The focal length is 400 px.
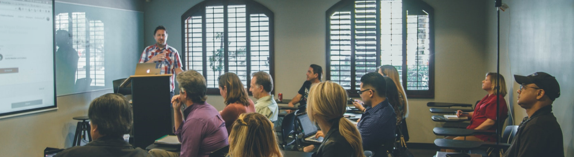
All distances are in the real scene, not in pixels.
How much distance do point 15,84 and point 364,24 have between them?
4.48 meters

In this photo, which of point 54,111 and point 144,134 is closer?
point 144,134

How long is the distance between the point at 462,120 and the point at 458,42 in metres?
1.59

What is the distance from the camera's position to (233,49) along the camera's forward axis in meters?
6.39

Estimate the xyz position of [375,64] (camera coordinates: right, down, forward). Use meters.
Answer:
(1.32, -0.21, 5.97)

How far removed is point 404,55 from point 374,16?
727mm

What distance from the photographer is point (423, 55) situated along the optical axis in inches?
230

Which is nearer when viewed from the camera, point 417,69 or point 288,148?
point 288,148

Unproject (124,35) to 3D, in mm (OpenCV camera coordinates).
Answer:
(-2463, -658, 6070)

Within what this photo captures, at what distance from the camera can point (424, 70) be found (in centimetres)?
589

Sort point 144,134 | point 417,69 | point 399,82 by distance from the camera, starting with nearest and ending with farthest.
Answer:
point 144,134 < point 399,82 < point 417,69

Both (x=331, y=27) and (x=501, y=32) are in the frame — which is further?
(x=331, y=27)

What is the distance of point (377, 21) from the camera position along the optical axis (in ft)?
19.4

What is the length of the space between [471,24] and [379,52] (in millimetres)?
1327

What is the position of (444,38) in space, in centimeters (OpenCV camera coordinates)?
(228, -58, 578)

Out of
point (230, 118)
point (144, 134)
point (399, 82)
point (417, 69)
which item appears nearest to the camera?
point (230, 118)

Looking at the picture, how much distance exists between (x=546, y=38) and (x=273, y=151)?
2989 mm

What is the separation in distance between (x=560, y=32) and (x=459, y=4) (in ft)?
8.36

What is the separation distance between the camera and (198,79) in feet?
9.41

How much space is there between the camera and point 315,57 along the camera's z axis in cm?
614

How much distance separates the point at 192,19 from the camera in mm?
6477

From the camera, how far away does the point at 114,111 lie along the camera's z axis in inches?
78.8

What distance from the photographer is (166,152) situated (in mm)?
2189
